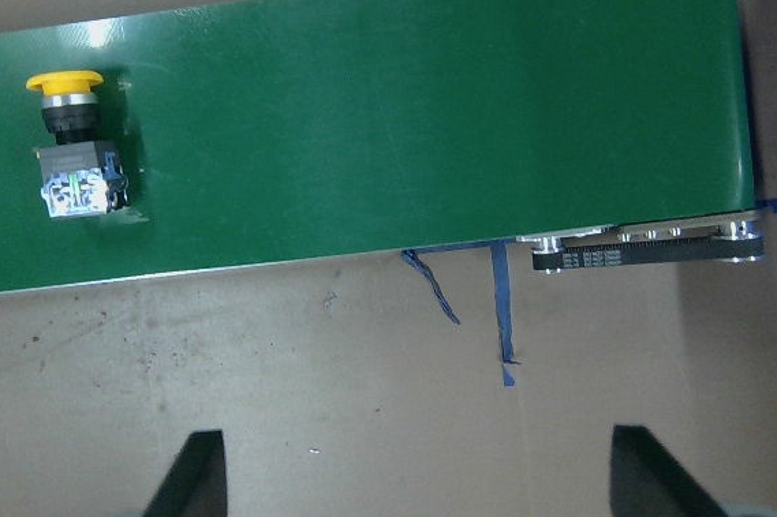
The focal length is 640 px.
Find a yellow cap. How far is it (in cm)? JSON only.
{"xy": [59, 83], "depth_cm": 35.0}
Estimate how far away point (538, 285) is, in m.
0.432
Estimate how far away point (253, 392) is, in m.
0.445
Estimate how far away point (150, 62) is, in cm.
36.6
